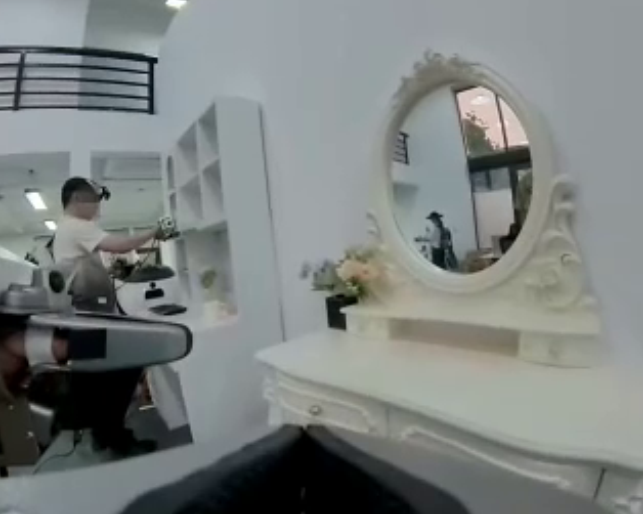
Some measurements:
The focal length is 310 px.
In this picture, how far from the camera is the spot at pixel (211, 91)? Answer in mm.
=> Close to 2122 mm.
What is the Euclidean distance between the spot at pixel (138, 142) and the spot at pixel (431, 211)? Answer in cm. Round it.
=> Straight line: 348 cm.
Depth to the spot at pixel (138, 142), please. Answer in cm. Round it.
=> Roughly 313 cm from the viewpoint.
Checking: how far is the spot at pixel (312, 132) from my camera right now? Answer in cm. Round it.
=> 135 cm, roughly.
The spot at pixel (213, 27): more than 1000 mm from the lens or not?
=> yes
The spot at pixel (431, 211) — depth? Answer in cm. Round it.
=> The spot at pixel (431, 211) sits about 97 cm away.
